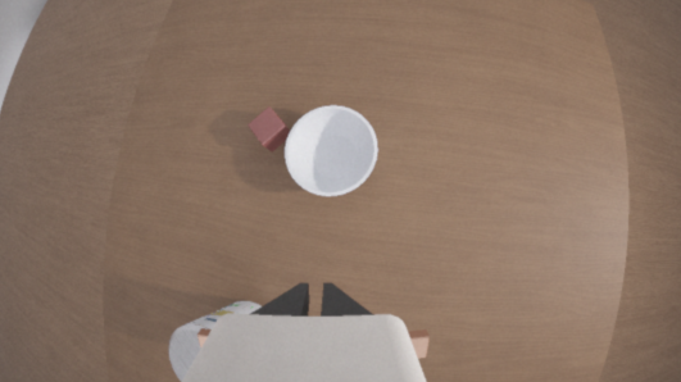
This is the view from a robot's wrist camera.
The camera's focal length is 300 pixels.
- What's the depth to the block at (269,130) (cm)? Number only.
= 30.4
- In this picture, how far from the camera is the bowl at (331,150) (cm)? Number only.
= 32.1
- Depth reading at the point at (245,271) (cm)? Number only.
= 32.1
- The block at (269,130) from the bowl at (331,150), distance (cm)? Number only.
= 7.0
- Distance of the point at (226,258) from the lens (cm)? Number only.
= 32.6
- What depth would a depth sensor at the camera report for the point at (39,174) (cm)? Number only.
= 149.9
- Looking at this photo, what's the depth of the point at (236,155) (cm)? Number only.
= 34.1
